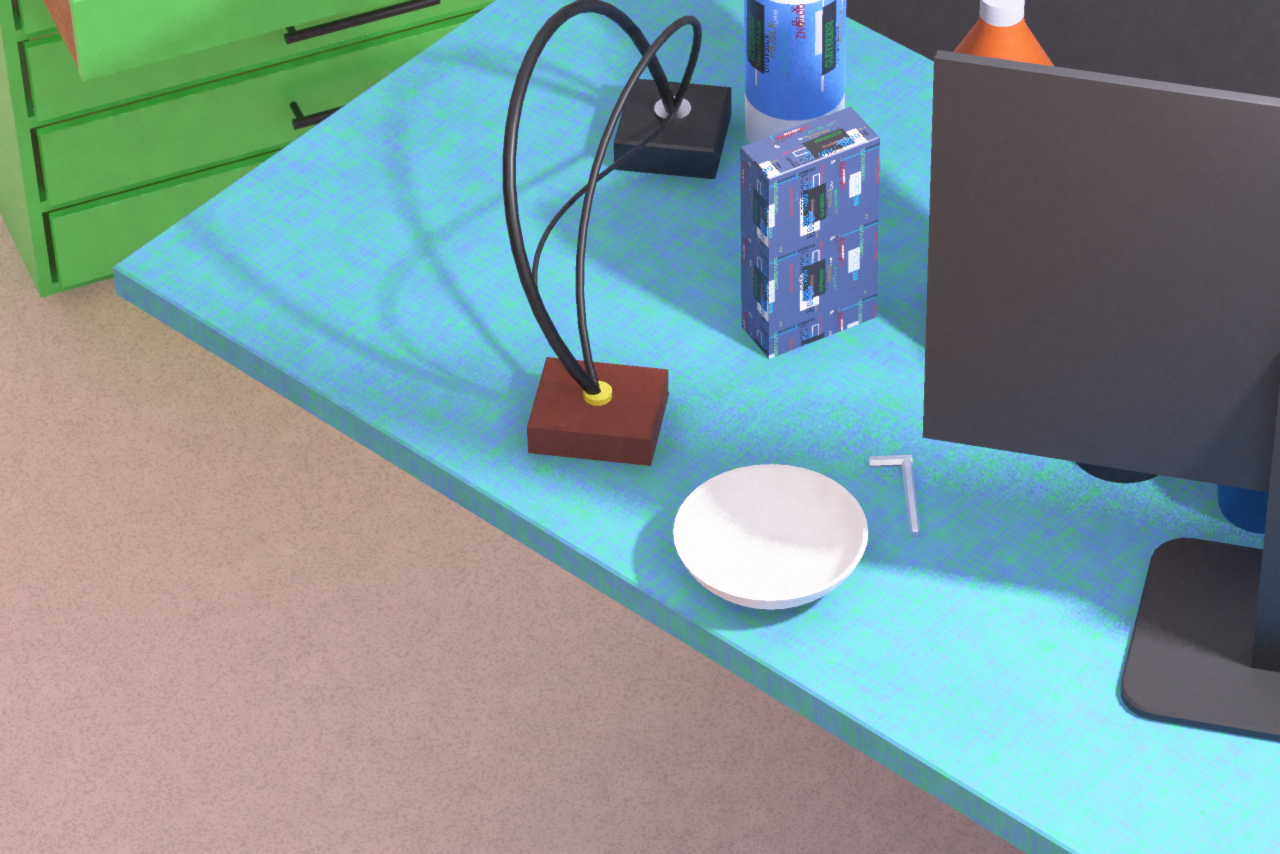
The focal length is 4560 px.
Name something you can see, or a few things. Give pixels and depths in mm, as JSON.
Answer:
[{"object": "bowl", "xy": [770, 535], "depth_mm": 3156}]

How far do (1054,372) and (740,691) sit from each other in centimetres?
127.9

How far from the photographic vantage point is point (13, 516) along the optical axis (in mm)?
4371

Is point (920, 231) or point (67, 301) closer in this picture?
point (920, 231)

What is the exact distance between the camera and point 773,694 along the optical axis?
3.084 meters

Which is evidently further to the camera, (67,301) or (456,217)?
(67,301)

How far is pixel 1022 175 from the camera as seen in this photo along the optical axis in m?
2.842

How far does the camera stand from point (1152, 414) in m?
2.950

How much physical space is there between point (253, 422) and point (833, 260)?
131.0 centimetres

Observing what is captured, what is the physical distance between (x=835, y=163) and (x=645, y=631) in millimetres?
1114

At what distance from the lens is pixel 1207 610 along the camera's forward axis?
10.123 feet

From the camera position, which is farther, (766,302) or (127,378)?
(127,378)

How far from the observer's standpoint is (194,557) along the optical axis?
14.190 feet

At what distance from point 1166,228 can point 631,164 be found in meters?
0.692

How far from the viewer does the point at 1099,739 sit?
9.891ft

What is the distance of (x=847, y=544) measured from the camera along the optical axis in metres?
3.128

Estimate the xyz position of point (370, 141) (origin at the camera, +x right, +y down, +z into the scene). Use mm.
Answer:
(-206, -218, 3483)

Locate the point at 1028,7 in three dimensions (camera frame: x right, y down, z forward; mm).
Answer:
(317, -342, 3720)
